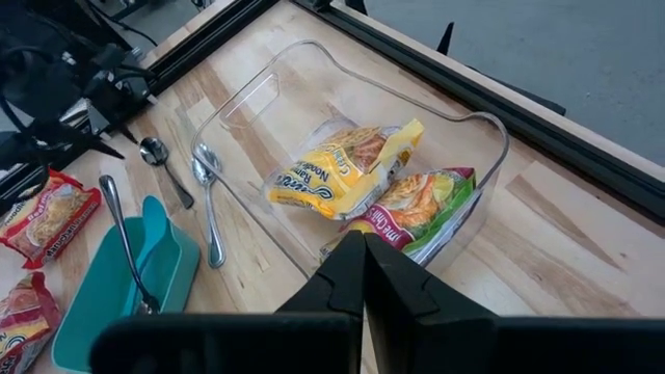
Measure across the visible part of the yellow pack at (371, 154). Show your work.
Physical size ≈ 11.8 cm
Edges: (303, 206), (418, 120)
Apparent size = √((418 - 303)² + (206 - 120)²) = 144 px
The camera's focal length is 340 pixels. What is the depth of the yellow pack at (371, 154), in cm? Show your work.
Distance from the camera = focal length × physical size / apparent size = 340 × 11.8 / 144 = 27.9 cm
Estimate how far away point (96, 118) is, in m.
0.616
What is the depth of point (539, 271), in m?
0.265
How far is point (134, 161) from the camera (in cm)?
54.6
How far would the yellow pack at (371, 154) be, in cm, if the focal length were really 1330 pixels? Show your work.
Distance from the camera = focal length × physical size / apparent size = 1330 × 11.8 / 144 = 109.0 cm
